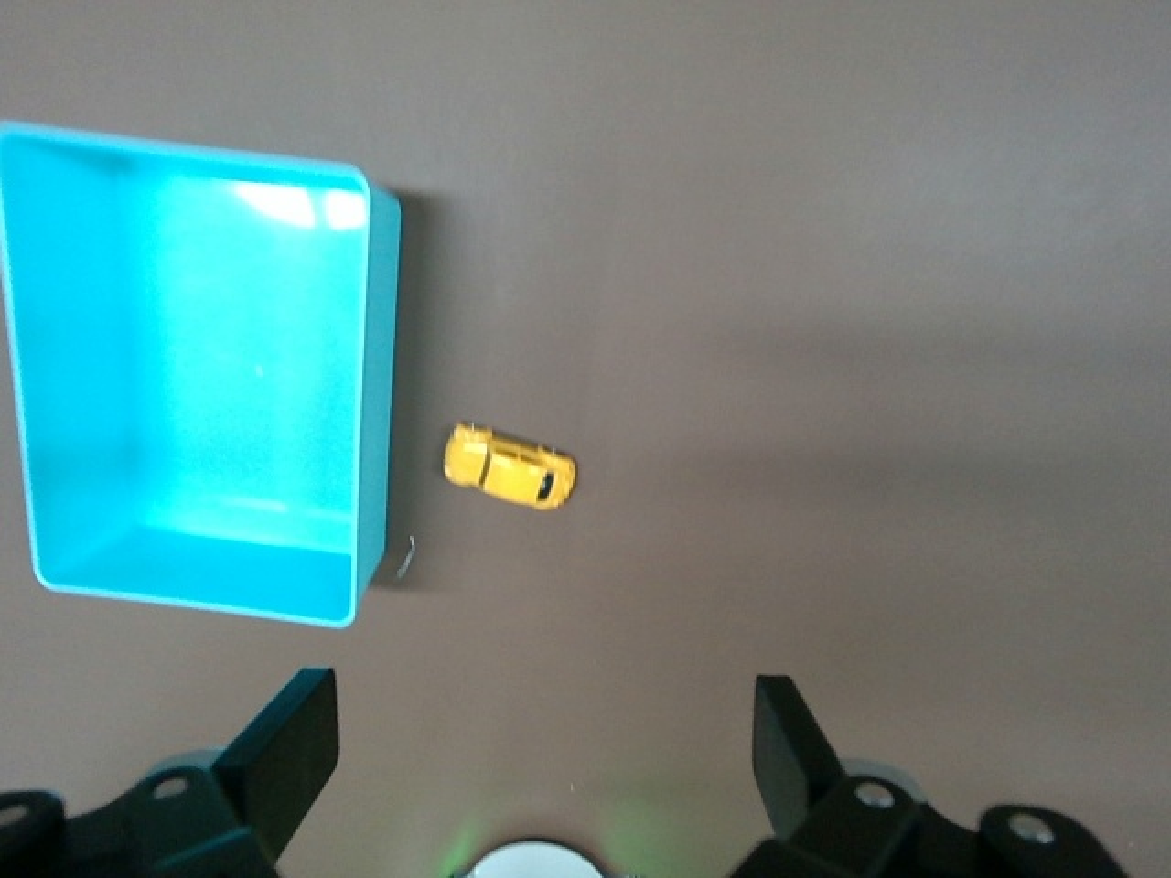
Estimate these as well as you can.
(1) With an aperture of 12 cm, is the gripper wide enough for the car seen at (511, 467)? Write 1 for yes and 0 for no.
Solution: 1
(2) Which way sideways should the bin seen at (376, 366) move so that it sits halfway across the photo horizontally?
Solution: right
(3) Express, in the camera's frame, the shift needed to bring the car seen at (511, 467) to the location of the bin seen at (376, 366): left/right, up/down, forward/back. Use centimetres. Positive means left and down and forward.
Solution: (9.2, -7.3, -4.6)
